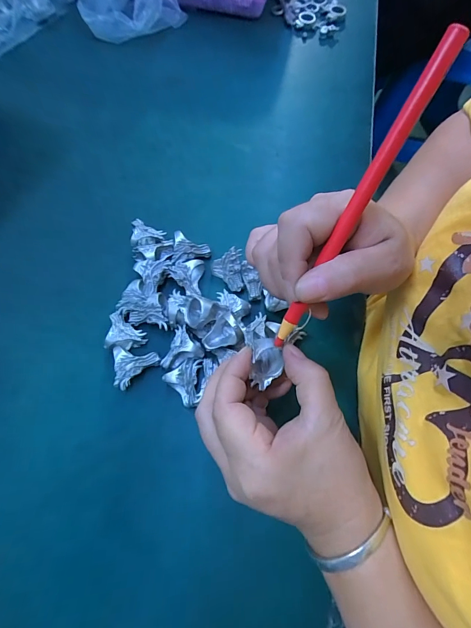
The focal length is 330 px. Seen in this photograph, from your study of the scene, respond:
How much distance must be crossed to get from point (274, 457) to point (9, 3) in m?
0.67

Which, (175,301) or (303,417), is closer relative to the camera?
(303,417)

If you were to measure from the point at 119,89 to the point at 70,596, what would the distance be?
519 mm

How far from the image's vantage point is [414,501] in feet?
0.53

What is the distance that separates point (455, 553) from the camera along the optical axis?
0.457 feet

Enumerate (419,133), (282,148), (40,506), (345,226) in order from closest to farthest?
(345,226) < (40,506) < (282,148) < (419,133)

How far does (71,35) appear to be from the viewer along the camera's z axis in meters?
0.44

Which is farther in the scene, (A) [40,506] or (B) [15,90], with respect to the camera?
(B) [15,90]

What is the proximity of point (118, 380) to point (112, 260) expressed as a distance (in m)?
0.13

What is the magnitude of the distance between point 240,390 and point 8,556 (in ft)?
0.72

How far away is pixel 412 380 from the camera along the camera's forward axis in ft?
0.62

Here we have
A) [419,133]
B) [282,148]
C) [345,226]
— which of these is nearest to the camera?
[345,226]

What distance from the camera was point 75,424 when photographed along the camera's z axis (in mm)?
288

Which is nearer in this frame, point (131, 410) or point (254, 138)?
point (131, 410)

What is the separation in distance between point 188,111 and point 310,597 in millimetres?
501

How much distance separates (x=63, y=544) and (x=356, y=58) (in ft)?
2.00

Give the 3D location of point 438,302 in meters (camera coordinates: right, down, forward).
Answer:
(0.121, -0.007, 0.186)

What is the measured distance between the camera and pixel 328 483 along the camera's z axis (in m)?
0.17

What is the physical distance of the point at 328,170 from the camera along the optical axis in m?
0.37

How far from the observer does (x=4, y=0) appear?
454 millimetres

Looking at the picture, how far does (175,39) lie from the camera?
0.45 m

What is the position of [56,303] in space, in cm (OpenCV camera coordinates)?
(-16.7, -1.1, 32.3)

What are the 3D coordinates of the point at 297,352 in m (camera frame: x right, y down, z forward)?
(0.039, 0.023, 0.200)
